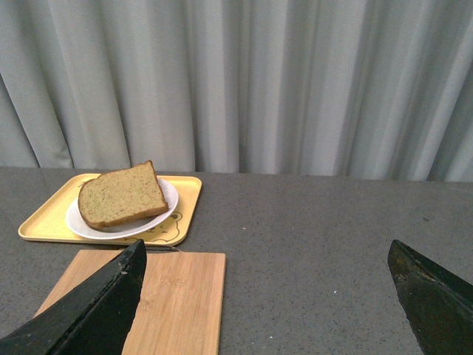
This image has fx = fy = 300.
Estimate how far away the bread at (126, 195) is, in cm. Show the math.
Physical span ≈ 14.3 cm
Opposite edges: (79, 209), (159, 186)
Span in pixels = √((159 - 79)² + (209 - 186)²) = 83 px
Depth = focal length · physical span / span in pixels = 300 · 14.3 / 83 = 51.7 cm
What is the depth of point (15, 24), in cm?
56.3
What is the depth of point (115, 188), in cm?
54.0
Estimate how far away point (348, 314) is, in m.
0.39
